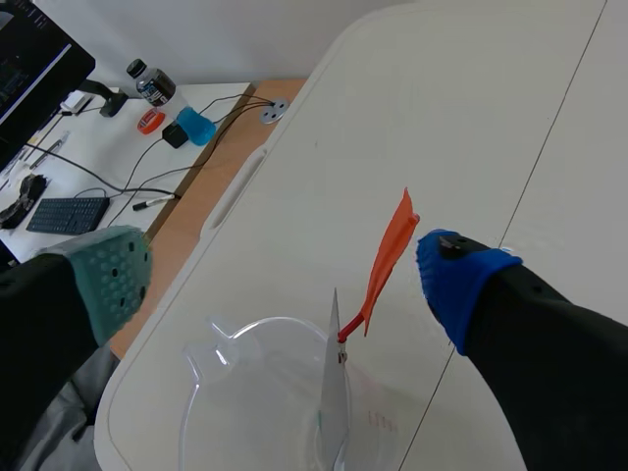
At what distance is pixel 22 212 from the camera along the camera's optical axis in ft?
4.225

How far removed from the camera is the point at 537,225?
242mm

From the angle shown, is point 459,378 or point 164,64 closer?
point 459,378

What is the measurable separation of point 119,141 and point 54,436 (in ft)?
2.727

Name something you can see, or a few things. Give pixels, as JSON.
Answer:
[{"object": "orange handle", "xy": [389, 256]}]

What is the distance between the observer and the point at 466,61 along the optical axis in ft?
1.117

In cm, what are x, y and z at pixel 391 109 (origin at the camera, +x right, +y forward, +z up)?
(6.7, 35.9, 11.6)

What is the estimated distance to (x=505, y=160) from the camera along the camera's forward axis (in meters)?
0.275

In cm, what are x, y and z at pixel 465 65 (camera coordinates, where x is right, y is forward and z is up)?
(13.0, 33.9, 15.0)

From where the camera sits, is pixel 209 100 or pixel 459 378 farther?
pixel 209 100

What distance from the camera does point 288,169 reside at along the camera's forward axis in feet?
1.272

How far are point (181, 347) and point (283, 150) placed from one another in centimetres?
21.8

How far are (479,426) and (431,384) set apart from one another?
0.033m

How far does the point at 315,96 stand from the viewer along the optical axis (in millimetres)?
426

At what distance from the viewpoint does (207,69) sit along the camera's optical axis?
1055 mm

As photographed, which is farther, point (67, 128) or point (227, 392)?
point (67, 128)

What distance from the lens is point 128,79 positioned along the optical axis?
4.619 ft

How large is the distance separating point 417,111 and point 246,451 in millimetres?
304
